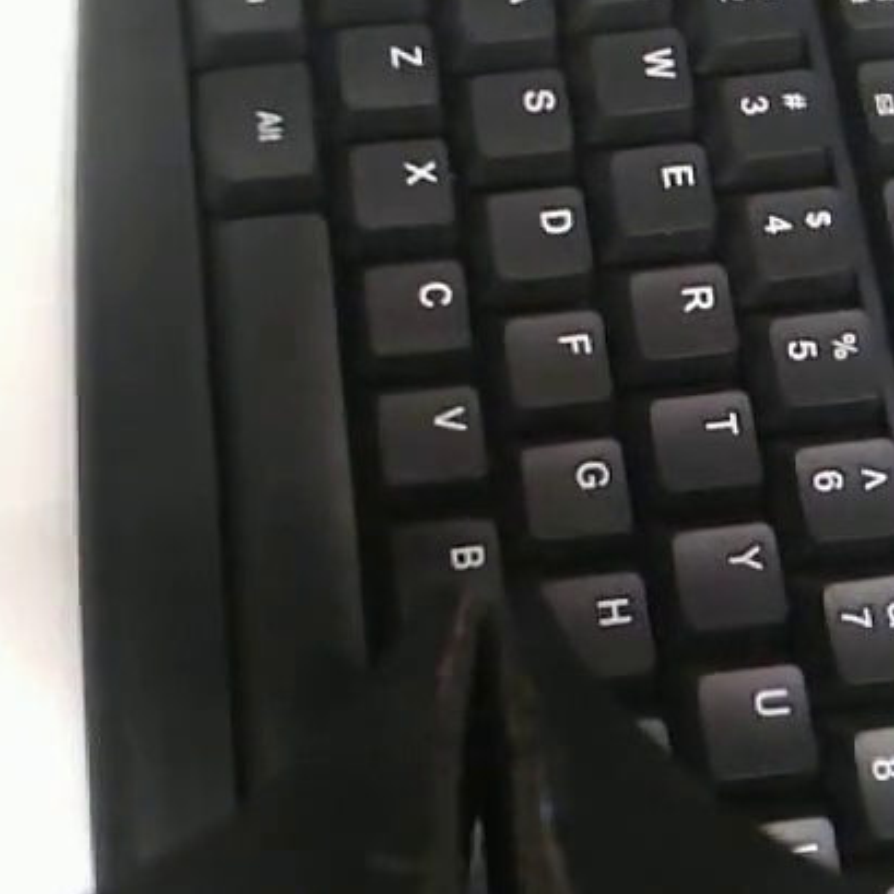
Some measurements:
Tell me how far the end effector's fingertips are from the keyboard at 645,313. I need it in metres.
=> 0.06 meters
